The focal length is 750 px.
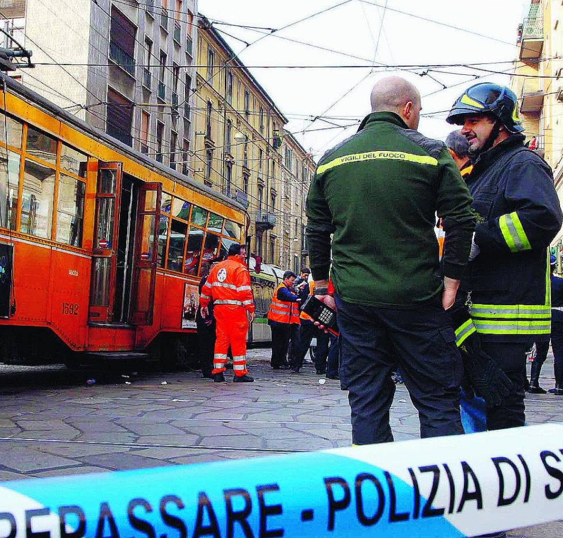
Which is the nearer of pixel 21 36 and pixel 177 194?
pixel 177 194

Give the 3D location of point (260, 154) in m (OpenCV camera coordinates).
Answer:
(-1.41, -7.61, 49.64)

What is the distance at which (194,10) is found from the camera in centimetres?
3633

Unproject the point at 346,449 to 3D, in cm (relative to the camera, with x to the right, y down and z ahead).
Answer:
(15, 42, 176)

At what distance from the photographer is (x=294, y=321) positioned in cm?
1282

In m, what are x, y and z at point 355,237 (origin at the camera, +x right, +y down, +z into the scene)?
(0.29, -0.12, 2.92)

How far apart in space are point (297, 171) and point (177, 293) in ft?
165

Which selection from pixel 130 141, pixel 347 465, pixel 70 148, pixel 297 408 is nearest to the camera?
pixel 347 465

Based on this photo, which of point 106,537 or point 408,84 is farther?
point 408,84

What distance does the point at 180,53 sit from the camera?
3369cm

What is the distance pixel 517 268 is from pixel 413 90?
0.84 m

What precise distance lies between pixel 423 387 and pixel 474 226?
65 cm

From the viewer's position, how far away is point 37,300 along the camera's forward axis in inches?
313

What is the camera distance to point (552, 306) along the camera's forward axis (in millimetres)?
9366

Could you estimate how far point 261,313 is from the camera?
2385 cm

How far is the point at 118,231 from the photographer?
9.76 meters

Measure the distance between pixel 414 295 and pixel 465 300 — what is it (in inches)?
14.4

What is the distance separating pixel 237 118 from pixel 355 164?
42.1 meters

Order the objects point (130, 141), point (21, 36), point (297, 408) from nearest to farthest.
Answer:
point (297, 408) → point (21, 36) → point (130, 141)

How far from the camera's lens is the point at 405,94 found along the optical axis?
10.1 feet

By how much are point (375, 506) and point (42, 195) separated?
7.23 m

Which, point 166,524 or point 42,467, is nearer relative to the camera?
point 166,524

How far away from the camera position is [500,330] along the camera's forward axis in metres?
3.00
